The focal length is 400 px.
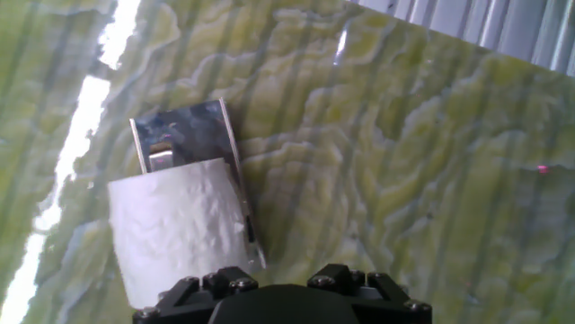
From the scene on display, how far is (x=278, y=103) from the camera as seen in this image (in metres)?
0.426

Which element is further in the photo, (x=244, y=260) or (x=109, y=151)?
(x=109, y=151)

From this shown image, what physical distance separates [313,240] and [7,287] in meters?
0.315

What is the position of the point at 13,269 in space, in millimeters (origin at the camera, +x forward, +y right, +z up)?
(413, -282, -113)

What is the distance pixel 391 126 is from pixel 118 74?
290mm

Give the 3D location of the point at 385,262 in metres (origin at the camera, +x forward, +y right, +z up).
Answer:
(0.419, 0.099, -0.107)

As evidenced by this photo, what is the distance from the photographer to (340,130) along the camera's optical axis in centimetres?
42.5

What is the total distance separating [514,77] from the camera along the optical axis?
0.432m

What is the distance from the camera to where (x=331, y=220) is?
0.420 metres

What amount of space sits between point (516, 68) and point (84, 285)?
0.501 metres

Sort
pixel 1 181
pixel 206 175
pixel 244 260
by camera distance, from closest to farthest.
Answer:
pixel 206 175, pixel 244 260, pixel 1 181

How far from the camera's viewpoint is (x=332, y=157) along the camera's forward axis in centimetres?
42.4

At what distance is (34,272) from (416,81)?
1.443ft

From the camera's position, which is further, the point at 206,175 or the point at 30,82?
the point at 30,82

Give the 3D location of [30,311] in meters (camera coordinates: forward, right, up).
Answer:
(0.412, -0.263, -0.155)

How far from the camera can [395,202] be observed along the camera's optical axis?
1.386 ft

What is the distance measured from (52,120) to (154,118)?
10.8cm

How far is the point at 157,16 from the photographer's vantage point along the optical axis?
1.405 feet

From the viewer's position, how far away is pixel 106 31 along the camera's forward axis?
0.426m

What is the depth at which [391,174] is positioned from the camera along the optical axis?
0.424 m

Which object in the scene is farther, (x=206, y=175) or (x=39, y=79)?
(x=39, y=79)

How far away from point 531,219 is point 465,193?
0.238 feet

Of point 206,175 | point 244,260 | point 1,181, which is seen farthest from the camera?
point 1,181
